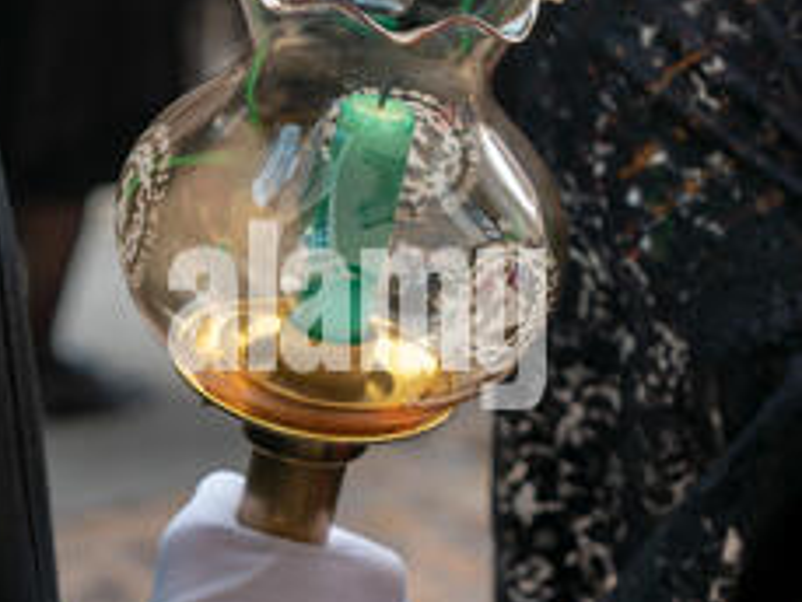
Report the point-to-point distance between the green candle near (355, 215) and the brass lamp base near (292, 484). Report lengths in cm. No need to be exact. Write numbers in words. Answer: twelve centimetres
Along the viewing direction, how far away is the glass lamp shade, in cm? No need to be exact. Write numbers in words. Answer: ninety-nine centimetres
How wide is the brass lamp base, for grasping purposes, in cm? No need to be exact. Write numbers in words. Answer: four centimetres
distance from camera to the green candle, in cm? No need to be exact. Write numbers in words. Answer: ninety-nine centimetres
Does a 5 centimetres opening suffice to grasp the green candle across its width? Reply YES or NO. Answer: YES
